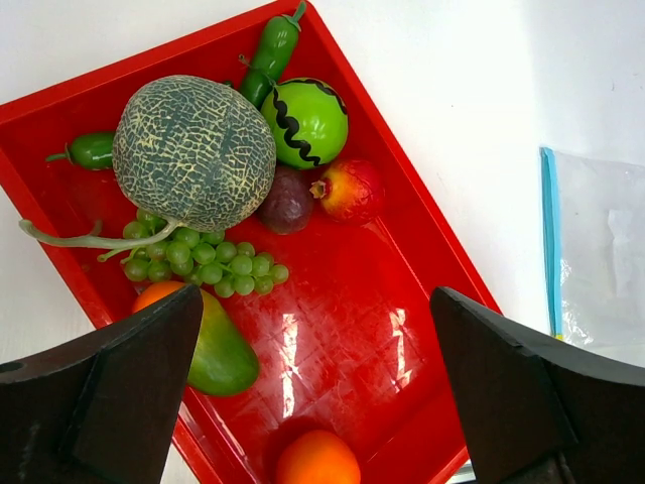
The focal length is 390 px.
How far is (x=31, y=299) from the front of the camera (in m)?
0.33

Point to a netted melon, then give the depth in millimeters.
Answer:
(195,151), 247 millimeters

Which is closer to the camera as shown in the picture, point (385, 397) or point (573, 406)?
point (573, 406)

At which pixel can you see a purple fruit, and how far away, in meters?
(287, 200), 0.348 meters

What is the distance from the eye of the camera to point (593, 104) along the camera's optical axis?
0.56 metres

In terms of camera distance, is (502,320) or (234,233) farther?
(234,233)

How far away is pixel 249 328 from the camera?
37.2cm

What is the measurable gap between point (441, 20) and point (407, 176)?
0.27 metres

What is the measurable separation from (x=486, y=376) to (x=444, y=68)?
47.7 cm

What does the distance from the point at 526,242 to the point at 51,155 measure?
51.5 centimetres

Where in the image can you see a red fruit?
(349, 191)

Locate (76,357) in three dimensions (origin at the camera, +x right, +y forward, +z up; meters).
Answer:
(-0.051, 0.080, -0.023)

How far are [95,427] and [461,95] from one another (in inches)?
20.40

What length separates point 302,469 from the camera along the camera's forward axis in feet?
1.06

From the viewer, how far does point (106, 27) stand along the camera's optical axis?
374 mm

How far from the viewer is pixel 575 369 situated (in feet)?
0.23

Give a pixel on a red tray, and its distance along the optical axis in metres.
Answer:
(413, 262), 0.424 metres

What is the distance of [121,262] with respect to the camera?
13.04 inches

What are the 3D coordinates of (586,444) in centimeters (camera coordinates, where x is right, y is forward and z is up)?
(4.4, 6.5, -3.3)

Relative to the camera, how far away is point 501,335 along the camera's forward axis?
0.10 m

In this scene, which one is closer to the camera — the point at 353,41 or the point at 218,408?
the point at 218,408

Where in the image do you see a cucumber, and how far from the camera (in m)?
(272, 50), 0.339 m

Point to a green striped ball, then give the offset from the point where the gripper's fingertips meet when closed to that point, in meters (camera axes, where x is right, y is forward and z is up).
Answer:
(304, 121), offset (-0.014, 0.184, 0.125)
